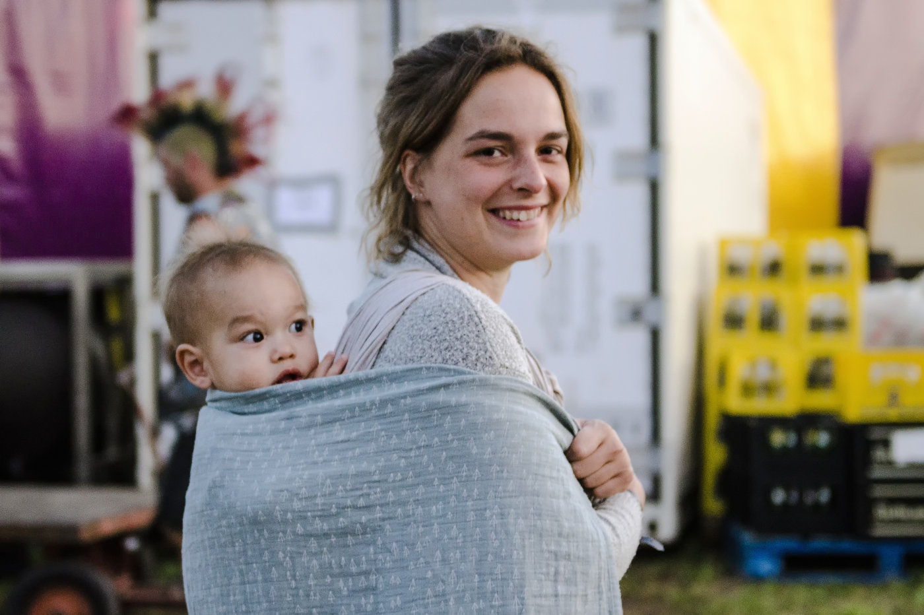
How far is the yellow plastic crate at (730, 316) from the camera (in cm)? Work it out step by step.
Edges: (731, 287), (731, 339)
True size ≈ 28.7 cm
Size in pixels = 339 - 287 = 52 px
Focal length ≈ 890 px
Distance = focal length × true size / size in pixels = 890 × 28.7 / 52 = 491.2 cm
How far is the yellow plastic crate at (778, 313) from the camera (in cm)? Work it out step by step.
Edges: (775, 285), (775, 339)
True size ≈ 28.8 cm
Size in pixels = 339 - 285 = 54 px
Distance = focal length × true size / size in pixels = 890 × 28.8 / 54 = 474.7 cm
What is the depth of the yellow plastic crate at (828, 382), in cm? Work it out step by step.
Edges: (825, 348), (825, 413)
True size ≈ 33.2 cm
Size in pixels = 413 - 348 = 65 px
Distance = focal length × true size / size in pixels = 890 × 33.2 / 65 = 454.6 cm
